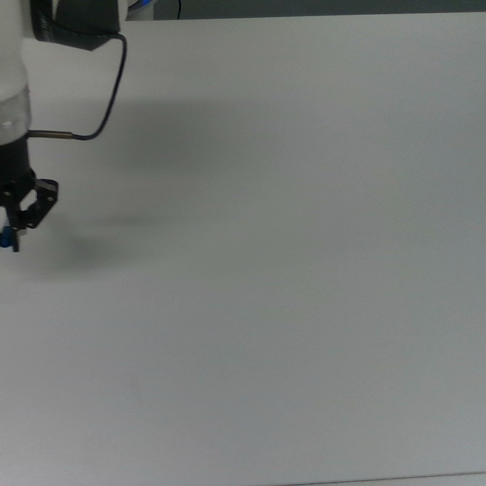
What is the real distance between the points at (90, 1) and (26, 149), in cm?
16.1
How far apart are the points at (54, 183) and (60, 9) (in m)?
0.192
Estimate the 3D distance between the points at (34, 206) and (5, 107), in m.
0.169
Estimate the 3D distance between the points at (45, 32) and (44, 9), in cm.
2.7
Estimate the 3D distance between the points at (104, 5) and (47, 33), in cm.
6.5
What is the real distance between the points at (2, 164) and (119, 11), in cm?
18.4
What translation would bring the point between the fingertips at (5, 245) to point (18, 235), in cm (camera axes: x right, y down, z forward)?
2.0, -1.1, -2.0
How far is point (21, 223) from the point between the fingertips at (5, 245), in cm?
5.3
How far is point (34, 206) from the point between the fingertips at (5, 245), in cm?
7.2
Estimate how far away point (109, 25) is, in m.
0.566
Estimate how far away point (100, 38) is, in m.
0.576
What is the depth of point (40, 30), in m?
0.570
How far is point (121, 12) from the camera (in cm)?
56.5
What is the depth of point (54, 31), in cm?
56.9
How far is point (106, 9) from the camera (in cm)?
55.0
